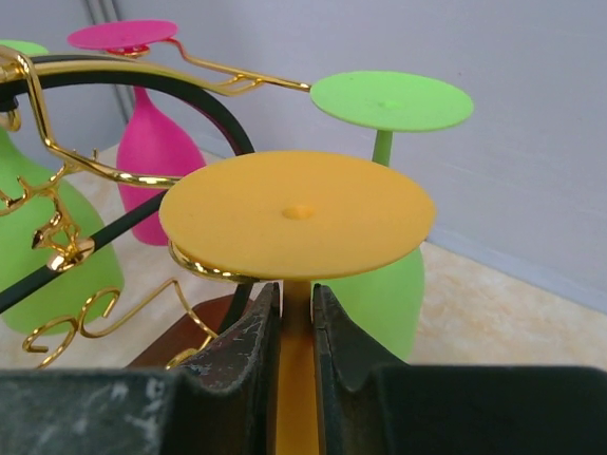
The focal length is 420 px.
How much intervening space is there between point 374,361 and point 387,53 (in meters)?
0.418

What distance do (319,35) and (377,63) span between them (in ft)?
0.255

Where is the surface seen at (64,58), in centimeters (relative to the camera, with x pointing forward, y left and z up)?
(15.5, 8.8, 6.3)

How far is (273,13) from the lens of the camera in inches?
19.38

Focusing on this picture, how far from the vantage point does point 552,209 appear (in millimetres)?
415

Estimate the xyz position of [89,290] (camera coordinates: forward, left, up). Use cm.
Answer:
(26.1, 13.5, -4.0)

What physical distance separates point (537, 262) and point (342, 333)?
1.428ft

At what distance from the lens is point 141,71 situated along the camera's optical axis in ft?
0.589

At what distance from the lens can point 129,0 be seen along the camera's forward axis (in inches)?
24.79

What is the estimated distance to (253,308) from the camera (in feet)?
0.391

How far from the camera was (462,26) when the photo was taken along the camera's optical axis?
37.9 cm

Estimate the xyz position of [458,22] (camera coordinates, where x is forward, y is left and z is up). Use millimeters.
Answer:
(380, -142, 188)

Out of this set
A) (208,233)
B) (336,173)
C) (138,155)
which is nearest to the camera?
(208,233)

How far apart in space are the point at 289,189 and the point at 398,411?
0.314 ft

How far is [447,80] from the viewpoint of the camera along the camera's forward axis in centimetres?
41.4

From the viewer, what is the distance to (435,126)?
6.49 inches

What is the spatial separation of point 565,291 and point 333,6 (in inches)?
15.47

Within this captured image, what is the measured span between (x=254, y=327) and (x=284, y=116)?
503 millimetres

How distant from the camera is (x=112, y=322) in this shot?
0.412 m

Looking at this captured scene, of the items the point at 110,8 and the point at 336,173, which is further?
the point at 110,8

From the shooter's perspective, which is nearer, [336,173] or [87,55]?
[336,173]

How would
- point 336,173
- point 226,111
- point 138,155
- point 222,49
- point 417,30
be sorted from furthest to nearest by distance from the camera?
point 222,49, point 417,30, point 138,155, point 226,111, point 336,173

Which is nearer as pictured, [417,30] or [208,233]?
[208,233]
